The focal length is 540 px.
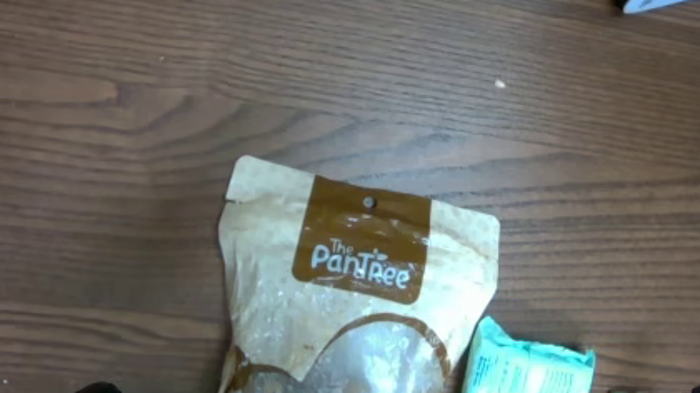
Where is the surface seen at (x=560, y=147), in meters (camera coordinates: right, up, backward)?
(0.131, 0.030, -0.329)

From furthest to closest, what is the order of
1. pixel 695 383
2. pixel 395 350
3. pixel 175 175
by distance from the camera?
pixel 695 383, pixel 175 175, pixel 395 350

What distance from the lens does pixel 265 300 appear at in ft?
0.901

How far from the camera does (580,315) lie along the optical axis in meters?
0.326

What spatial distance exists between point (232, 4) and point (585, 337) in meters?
0.290

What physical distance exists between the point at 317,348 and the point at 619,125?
0.232 meters

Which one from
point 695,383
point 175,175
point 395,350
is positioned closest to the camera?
point 395,350

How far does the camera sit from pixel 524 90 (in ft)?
1.079

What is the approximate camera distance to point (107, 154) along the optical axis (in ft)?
0.999

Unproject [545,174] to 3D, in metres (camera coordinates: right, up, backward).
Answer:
(0.121, 0.014, -0.328)

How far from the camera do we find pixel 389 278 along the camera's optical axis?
11.28 inches

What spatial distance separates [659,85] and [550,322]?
6.62 inches

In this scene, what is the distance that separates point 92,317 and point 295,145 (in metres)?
0.144

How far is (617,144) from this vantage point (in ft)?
1.093

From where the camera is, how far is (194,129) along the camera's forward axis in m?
0.310

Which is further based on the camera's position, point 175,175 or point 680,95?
point 680,95

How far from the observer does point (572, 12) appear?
0.335 metres

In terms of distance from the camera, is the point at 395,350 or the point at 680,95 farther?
the point at 680,95

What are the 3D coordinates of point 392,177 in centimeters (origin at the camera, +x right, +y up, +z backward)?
(2.5, 1.1, -31.8)

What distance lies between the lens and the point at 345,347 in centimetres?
27.8

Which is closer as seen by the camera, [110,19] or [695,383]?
[110,19]

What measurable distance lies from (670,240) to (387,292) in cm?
19.5

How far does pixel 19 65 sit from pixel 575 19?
321mm
